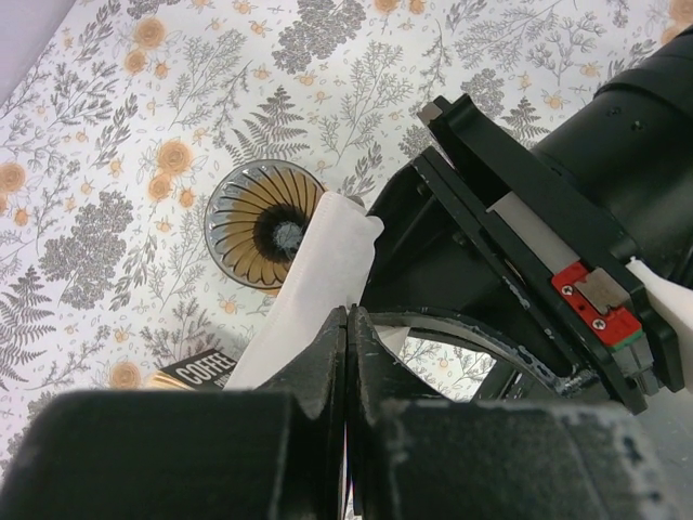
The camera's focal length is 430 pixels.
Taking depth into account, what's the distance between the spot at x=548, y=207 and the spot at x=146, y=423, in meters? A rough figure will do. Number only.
0.10
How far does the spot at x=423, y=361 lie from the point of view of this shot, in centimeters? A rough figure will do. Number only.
49
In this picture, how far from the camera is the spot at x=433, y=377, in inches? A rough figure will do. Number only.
19
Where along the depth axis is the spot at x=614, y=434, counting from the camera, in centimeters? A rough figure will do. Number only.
3
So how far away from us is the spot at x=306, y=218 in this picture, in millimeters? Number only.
397
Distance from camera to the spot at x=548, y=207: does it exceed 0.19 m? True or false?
false
